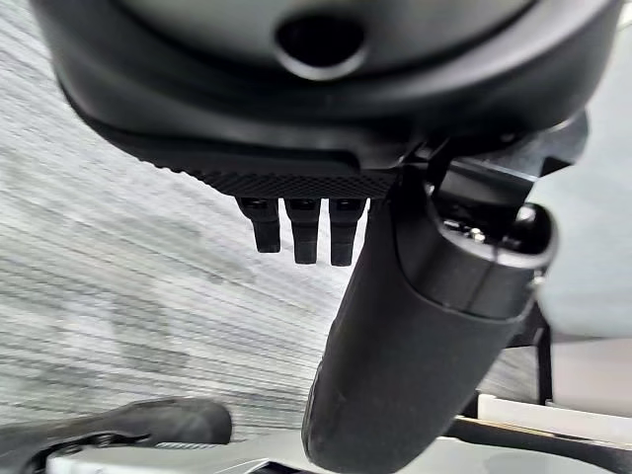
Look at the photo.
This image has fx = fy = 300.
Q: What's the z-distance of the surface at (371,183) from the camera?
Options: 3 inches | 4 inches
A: 3 inches
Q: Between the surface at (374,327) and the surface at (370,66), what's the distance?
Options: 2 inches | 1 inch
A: 2 inches
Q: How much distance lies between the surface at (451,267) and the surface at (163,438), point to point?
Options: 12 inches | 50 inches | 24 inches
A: 12 inches
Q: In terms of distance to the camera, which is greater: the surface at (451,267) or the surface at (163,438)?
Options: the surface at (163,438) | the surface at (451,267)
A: the surface at (163,438)
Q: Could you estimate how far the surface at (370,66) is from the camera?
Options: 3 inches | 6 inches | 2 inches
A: 2 inches
